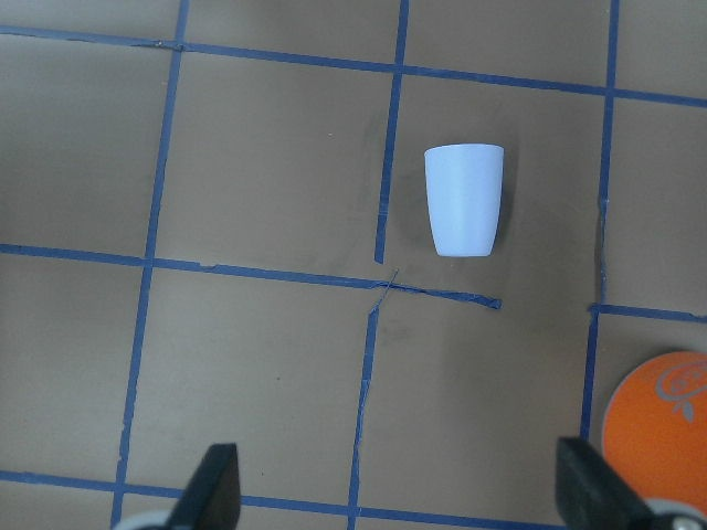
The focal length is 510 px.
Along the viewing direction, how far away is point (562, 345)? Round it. approx. 55 centimeters
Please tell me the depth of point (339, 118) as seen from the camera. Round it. approx. 56 centimeters
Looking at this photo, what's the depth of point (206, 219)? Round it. approx. 55 centimeters
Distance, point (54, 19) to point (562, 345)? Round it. approx. 66 centimeters
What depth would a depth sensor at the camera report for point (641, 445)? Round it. approx. 50 centimeters
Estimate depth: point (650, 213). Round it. approx. 56 centimeters
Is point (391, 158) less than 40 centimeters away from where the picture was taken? no
